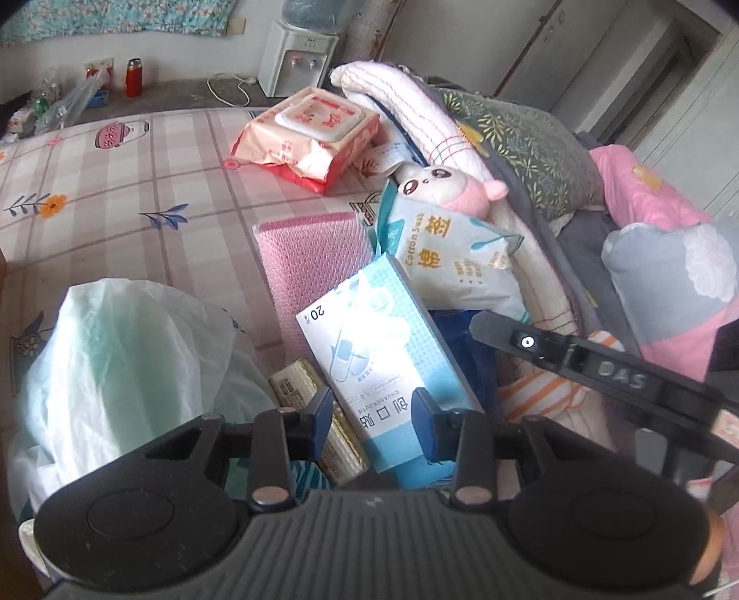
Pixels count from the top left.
Operator: Judging by depth only, is point (439,55) nearer to the viewer than point (505,162)? Answer yes or no.
Robot: No
Operator: Of the two, point (595,231) and point (322,348), which one is farther back?
Robot: Point (595,231) is farther.
Operator: Estimate the distance that separates point (595,231) and point (439,55). Report lengths in cm.
Robot: 169.4 cm
Operator: Let me check the distance from point (630,230) to point (590,260). Report lengths in cm.
Robot: It comes to 8.8 cm.
Operator: Tell me the distance between the camera and point (590,260). Report lengths in cm.
Robot: It's roughly 45.0 cm from the lens.
Operator: Which sits closer to the camera, point (109,341) or point (630,230), in this frame?
Robot: Point (109,341), it seems.
Operator: Between point (322,348) and point (109,341), what's the distance? Report lengths in cm.
Robot: ~11.6 cm
